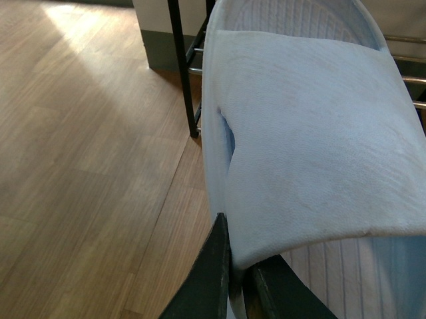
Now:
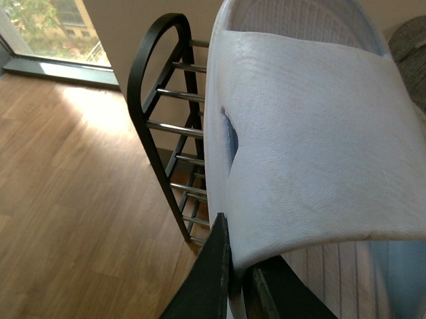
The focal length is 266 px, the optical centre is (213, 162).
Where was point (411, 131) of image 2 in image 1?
moved
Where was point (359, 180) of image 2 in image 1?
moved
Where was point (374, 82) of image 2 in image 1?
moved
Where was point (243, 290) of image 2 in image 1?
on the gripper
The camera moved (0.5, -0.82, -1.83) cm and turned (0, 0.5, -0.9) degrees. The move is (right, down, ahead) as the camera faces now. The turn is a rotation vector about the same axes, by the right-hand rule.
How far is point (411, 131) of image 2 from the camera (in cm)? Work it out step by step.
Match in image 1: it moved, so can't triangulate
Depth by eye ≈ 8.8 cm
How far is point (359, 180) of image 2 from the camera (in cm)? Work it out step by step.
Match in image 1: it moved, so can't triangulate
Depth by eye ≈ 7.0 cm
